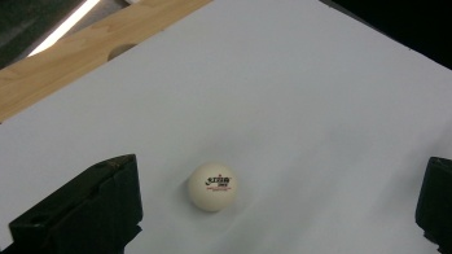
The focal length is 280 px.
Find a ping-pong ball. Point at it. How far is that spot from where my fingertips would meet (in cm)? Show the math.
Where the fingertips would meet: at (276, 174), depth ~ 11.4 cm
Ping-pong ball: at (213, 180), depth ~ 21.3 cm
Ahead = object depth - fingertip depth = 21.3 - 11.4 = 9.9 cm
Right of the fingertips ~ -4.0 cm
Down from the fingertips ~ 1.1 cm
Total distance = sqrt(ahead**2 + right**2 + down**2) = sqrt(9.9**2 + (-4.0)**2 + 1.1**2) = 10.7 cm
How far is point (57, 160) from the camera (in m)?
0.25
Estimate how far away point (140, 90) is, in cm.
29.9
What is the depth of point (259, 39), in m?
0.35
